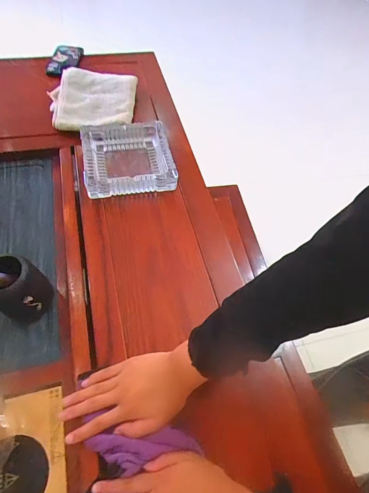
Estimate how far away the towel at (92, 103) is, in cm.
74.6
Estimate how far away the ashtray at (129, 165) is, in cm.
65.2
